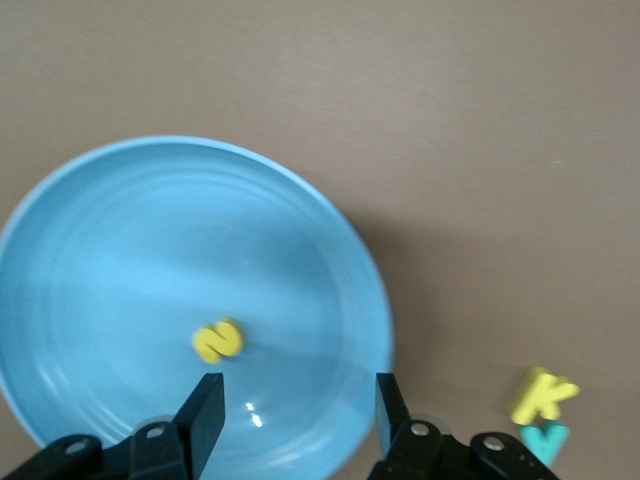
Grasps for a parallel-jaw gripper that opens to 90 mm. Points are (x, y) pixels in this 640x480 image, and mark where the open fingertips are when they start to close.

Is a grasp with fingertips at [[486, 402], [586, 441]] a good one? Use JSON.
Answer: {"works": true}

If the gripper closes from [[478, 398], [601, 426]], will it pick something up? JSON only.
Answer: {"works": true}

